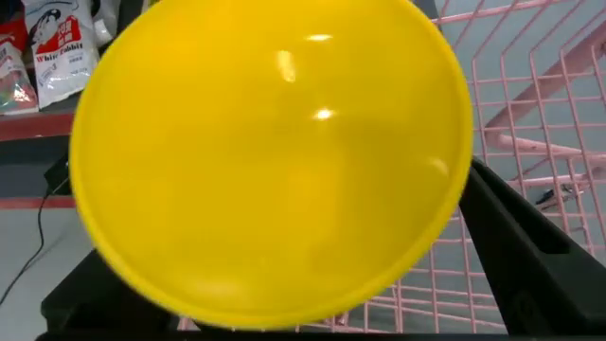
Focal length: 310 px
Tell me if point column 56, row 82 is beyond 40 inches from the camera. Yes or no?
no
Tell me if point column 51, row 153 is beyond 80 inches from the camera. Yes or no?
no
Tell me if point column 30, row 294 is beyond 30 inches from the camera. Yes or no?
yes
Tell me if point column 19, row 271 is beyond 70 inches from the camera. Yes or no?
no
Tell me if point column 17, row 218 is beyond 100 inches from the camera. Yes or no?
no
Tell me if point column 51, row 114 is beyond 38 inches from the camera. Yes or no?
no
